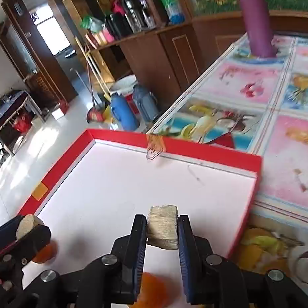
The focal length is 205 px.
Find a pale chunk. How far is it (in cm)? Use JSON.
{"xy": [161, 227], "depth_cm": 11.1}
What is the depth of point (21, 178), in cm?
206.9
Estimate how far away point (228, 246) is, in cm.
14.7
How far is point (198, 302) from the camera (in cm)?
6.1
